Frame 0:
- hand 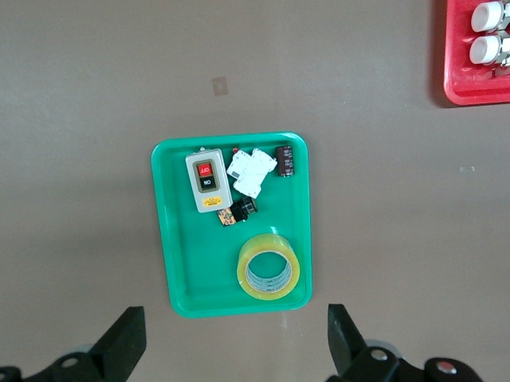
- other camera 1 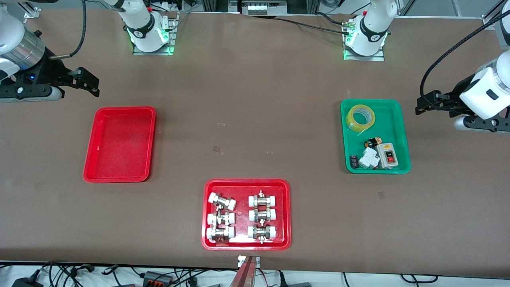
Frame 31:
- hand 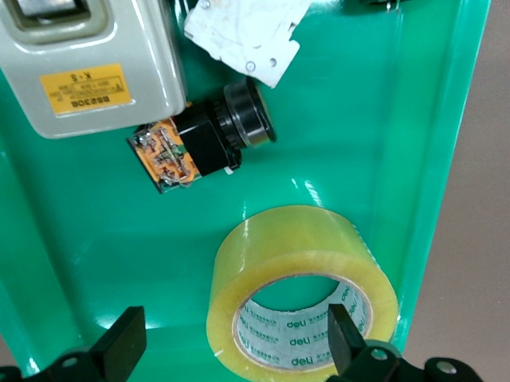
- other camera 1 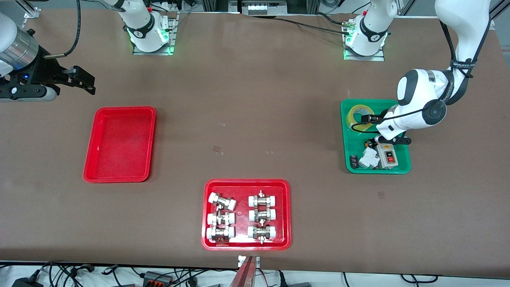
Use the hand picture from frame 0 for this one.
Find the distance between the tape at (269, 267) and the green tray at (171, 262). 18.5 cm
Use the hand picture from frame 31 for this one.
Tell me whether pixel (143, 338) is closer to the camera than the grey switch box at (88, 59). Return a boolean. false
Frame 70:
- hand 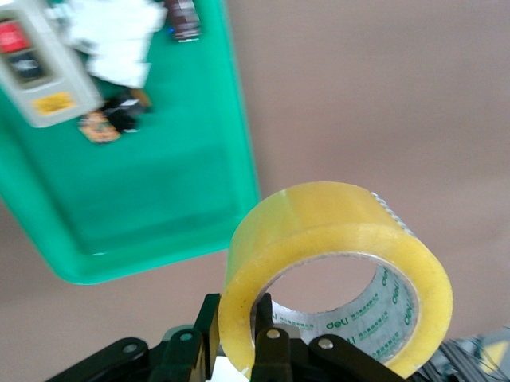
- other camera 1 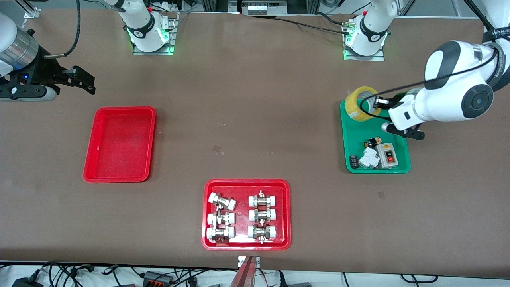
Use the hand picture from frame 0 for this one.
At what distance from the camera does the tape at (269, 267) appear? 59.5 cm
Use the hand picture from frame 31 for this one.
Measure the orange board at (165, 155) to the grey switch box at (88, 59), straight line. 5.2 cm
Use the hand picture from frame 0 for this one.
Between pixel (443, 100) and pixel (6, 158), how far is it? 77.1 cm
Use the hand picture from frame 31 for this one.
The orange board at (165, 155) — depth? 14.8 cm
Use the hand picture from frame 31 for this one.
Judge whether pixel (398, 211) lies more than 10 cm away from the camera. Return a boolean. true
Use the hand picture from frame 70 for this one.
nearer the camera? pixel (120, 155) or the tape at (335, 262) pixel (120, 155)
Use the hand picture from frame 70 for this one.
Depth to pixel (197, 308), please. 50.2 cm
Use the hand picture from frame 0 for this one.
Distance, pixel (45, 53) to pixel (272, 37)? 36.9 cm
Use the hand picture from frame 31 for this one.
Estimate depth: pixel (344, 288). 22.0 cm
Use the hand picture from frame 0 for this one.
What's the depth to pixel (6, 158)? 52.9 cm
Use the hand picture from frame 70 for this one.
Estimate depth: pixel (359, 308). 20.0 cm
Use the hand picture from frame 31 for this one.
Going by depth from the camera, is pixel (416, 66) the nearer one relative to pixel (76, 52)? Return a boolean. false
